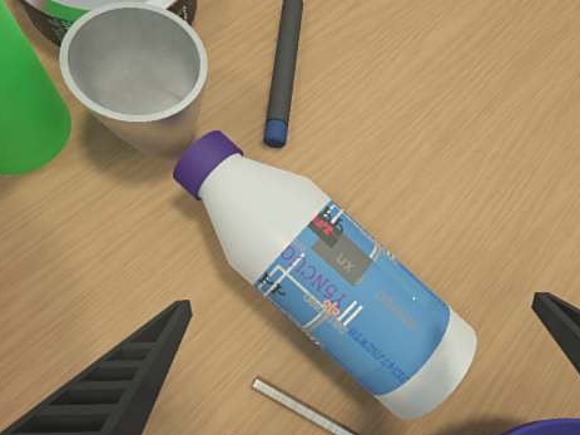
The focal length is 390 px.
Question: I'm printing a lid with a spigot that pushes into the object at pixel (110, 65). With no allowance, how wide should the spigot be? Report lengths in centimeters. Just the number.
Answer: 4.7

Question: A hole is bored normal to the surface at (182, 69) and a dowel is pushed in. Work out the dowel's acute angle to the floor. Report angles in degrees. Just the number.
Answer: 11

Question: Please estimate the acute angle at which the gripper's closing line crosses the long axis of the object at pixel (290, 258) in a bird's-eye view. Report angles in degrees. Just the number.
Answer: 42

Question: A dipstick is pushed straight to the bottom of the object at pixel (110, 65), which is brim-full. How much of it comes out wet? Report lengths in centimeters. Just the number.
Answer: 4.4

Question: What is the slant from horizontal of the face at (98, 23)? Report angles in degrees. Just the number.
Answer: 84

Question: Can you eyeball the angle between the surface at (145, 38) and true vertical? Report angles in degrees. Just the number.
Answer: 9

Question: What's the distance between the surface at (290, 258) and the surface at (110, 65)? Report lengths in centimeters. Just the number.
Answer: 11.8

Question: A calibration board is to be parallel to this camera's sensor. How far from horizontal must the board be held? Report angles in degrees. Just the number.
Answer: 17

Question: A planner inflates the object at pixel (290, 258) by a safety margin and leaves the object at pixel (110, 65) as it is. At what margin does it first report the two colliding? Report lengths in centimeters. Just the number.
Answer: 0.9

